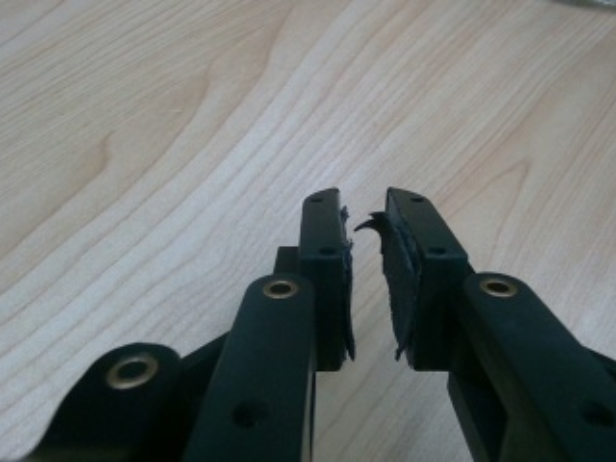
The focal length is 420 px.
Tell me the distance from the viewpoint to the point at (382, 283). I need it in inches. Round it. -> 5 in
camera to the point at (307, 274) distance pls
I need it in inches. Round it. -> 3 in
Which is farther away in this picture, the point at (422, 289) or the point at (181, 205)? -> the point at (181, 205)
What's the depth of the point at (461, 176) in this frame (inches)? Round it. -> 6 in
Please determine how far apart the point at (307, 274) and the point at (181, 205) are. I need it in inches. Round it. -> 4 in
